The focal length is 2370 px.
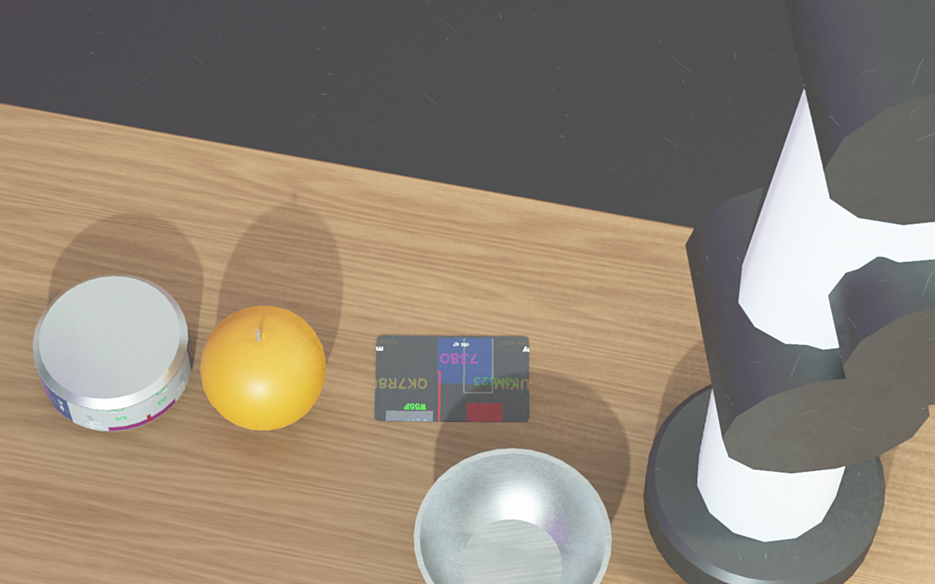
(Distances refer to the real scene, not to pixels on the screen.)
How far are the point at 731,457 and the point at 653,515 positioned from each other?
15.4 centimetres

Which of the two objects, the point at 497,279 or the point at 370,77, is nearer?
the point at 497,279

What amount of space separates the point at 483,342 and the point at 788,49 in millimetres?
992

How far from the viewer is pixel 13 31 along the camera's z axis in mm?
2254

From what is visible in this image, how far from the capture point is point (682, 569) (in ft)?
4.099

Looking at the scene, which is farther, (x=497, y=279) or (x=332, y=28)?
(x=332, y=28)

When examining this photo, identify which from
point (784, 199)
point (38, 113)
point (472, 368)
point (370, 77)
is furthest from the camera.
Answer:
point (370, 77)

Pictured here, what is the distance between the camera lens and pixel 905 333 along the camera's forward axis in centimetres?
98.1

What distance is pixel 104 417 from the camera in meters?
1.287

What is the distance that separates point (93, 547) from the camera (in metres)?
1.271

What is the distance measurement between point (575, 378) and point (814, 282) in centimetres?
32.6

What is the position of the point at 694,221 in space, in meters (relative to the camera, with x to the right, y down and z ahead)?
(0.206, -0.064, 2.149)

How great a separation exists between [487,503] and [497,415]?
0.197 ft

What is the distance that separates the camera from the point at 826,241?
985mm

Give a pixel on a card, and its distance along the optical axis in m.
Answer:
(452, 379), 1.322 m

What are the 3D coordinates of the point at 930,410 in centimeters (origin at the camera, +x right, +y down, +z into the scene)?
(25.7, 6.6, 131.3)

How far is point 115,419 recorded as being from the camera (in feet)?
4.229

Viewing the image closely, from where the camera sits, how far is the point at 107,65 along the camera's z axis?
7.331 feet
